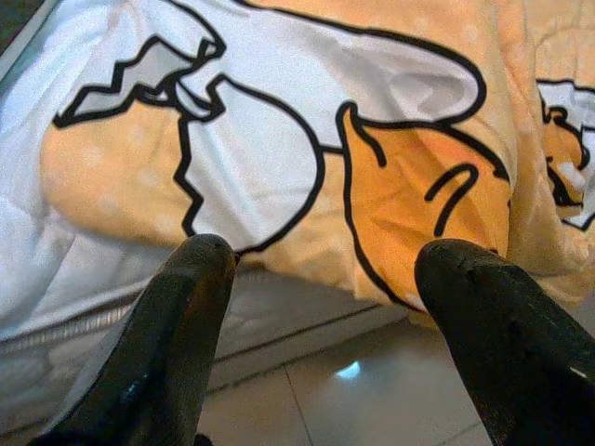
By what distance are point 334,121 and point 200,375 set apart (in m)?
0.205

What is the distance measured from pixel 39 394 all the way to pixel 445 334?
37.4 cm

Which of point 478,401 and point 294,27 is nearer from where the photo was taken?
point 478,401

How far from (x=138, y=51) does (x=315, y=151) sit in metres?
0.128

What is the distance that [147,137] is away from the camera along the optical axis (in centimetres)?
22.5

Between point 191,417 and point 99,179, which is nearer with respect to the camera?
point 191,417

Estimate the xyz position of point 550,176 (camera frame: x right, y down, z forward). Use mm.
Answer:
(215, -38, 319)

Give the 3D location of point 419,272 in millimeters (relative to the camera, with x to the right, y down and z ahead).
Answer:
(33, 14, 104)

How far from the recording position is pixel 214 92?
240 millimetres

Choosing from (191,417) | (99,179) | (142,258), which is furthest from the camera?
(142,258)

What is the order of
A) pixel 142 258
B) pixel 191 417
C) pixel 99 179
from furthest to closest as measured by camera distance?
pixel 142 258, pixel 99 179, pixel 191 417

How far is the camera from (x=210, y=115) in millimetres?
235

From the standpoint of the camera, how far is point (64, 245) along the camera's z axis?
22.7 cm

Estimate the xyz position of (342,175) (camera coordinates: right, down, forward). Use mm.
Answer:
(29, -29, 246)

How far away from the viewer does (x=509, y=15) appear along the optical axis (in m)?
0.256

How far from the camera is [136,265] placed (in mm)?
246

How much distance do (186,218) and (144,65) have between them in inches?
3.96

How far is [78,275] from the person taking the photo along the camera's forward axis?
23.4 centimetres

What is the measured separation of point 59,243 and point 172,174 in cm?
8.1

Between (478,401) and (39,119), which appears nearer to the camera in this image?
(478,401)

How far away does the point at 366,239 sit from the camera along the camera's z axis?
0.244 metres

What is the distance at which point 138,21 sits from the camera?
243mm

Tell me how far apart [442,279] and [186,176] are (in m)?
0.174
